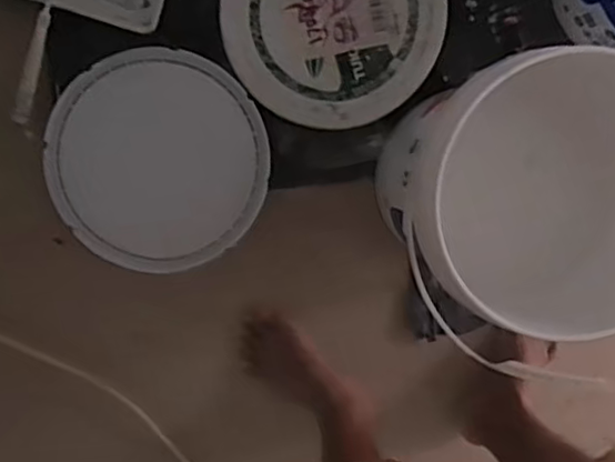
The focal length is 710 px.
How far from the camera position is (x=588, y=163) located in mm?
868

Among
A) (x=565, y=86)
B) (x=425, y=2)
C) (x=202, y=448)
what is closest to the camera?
(x=565, y=86)

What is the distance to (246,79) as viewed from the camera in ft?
3.121

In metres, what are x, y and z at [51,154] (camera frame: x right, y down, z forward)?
(-0.342, -0.102, 0.926)

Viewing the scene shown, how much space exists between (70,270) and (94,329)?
91 millimetres

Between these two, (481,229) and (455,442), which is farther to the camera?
(455,442)

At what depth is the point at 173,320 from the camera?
43.52 inches

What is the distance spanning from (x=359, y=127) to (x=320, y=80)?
0.084m

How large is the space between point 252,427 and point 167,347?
7.79 inches

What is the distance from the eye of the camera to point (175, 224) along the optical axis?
3.207 feet

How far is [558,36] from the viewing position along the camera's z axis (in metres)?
1.028

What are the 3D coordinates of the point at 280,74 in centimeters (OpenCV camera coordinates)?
(-3.7, -21.2, 96.0)

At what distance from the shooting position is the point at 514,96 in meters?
0.861

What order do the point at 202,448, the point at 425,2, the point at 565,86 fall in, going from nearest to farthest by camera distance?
the point at 565,86 → the point at 425,2 → the point at 202,448

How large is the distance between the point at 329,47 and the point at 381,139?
150mm

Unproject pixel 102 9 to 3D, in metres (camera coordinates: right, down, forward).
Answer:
(-0.266, -0.288, 0.906)

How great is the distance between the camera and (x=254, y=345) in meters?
1.003

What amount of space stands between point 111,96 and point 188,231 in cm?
21.0

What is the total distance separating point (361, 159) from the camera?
1.008 metres

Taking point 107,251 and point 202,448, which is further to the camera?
point 202,448

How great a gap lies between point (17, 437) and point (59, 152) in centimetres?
36.7

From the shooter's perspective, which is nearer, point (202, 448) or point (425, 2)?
point (425, 2)

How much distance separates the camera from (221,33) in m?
0.936
